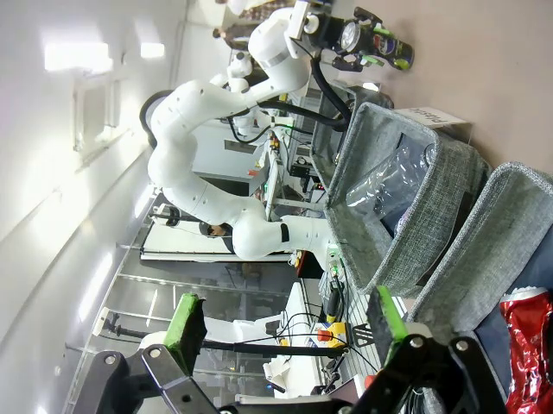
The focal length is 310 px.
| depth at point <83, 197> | 259 cm |
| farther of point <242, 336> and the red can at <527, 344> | point <242, 336> |
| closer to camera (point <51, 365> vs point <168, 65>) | point <51, 365> |
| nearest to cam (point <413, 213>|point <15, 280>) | point <413, 213> |
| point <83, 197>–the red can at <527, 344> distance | 317 cm |
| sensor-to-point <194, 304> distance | 13 cm |
